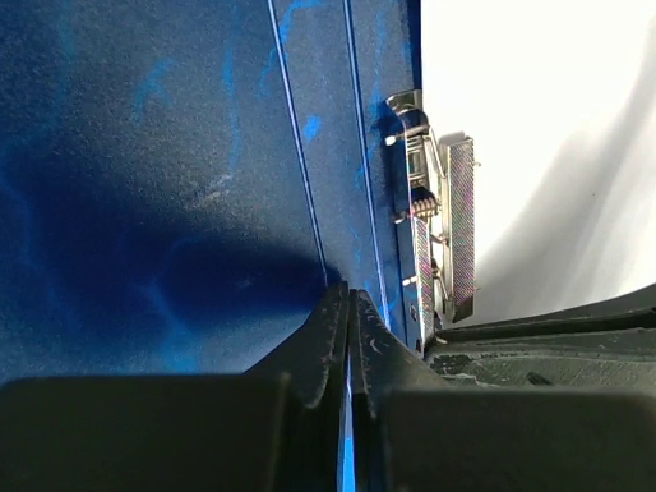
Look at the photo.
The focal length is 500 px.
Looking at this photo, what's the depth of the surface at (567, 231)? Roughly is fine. 8 in.
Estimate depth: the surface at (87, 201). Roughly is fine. 4 in.
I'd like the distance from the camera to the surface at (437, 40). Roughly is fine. 5 in.
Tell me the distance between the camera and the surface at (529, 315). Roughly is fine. 8 in.
